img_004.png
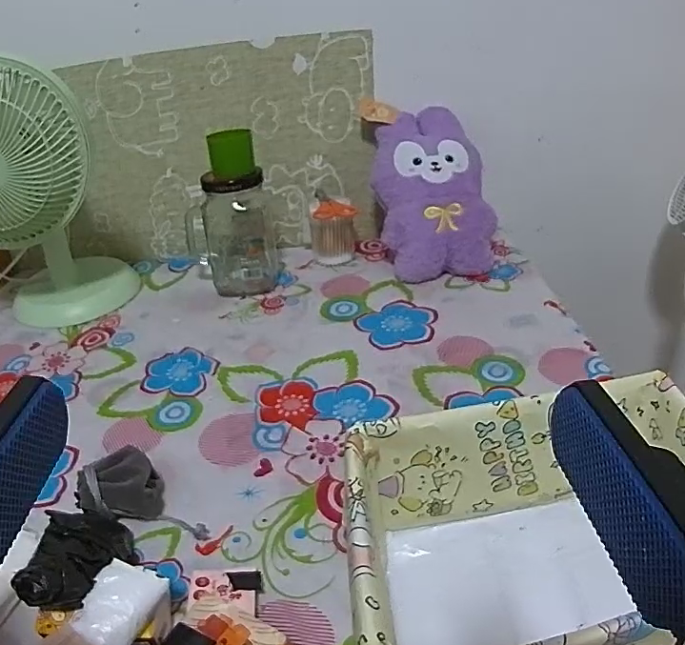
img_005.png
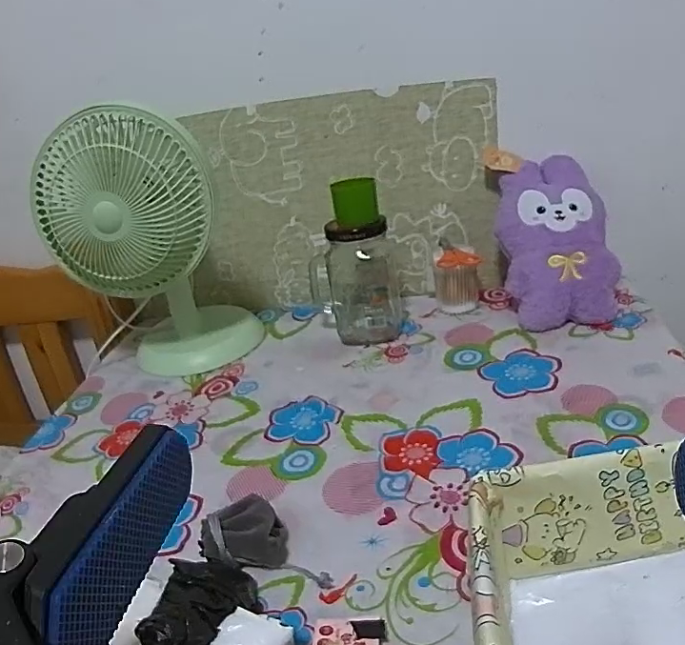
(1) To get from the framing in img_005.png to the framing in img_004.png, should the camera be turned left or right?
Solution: right
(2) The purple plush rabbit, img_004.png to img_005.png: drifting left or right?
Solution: right
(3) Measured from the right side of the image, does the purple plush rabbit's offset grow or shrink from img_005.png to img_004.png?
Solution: grow
